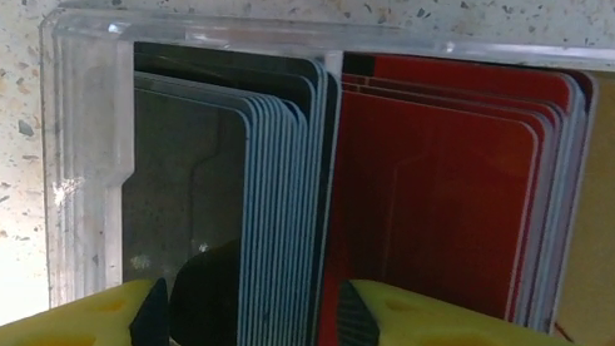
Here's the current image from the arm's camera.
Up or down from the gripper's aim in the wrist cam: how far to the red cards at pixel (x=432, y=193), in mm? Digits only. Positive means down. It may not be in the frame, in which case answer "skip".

-25

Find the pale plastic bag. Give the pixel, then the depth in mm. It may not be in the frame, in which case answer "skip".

skip

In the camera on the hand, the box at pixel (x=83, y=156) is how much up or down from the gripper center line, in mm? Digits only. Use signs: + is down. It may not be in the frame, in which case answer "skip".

-11

